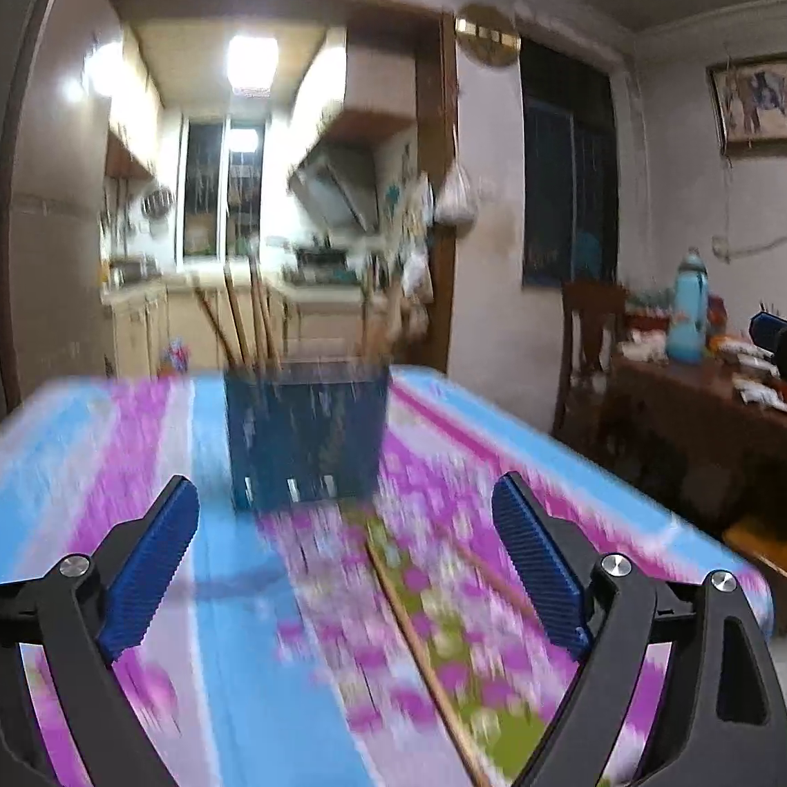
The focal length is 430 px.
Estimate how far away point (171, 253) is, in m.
3.29
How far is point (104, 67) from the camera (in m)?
0.92
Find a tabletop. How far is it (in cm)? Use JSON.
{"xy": [20, 475], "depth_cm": 36.9}
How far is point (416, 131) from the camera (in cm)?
178.4
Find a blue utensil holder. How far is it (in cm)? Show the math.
Pixel: (307, 436)
Edge pixels: (227, 440), (384, 430)
Span in pixels = sqrt((384 - 227)**2 + (440 - 430)**2) = 157 px
Physical span ~ 14.0 cm
Depth = focal length * physical span / span in pixels = 430 * 14.0 / 157 = 38.3 cm
